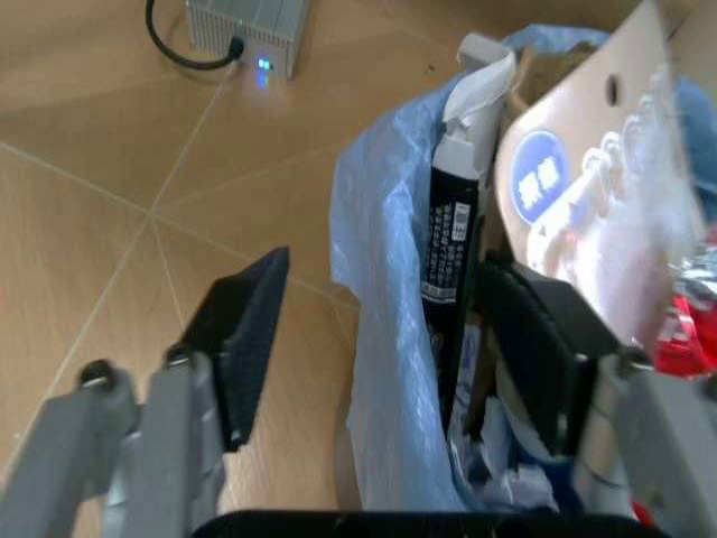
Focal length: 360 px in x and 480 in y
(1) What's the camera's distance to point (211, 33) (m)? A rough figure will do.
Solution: About 0.47 meters.
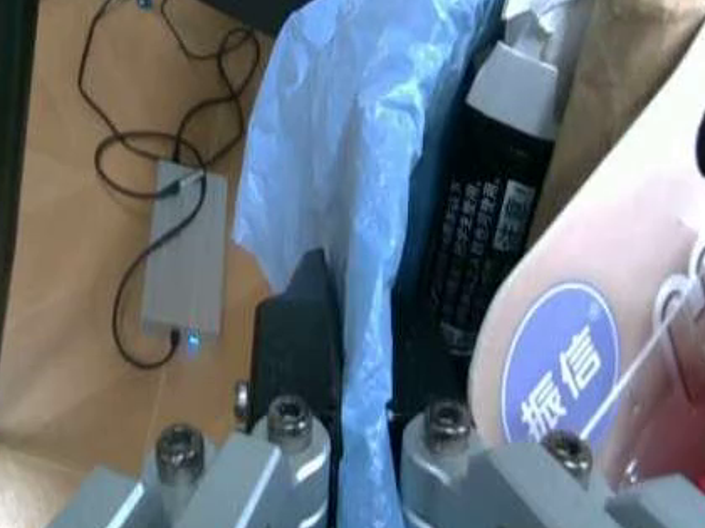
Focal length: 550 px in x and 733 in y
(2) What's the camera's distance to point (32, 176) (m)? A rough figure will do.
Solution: About 0.92 meters.
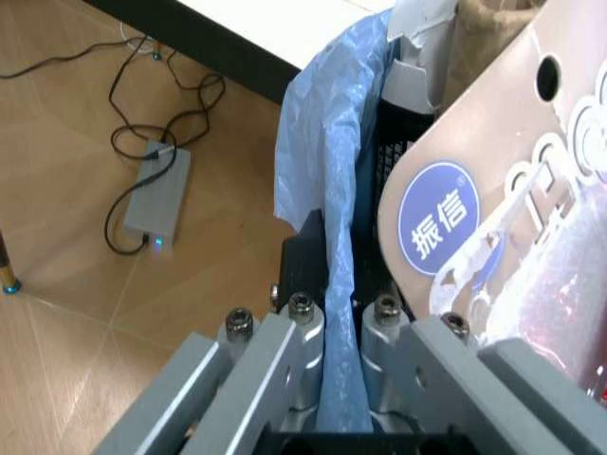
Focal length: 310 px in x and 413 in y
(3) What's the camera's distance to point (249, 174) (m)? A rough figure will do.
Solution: About 1.13 meters.
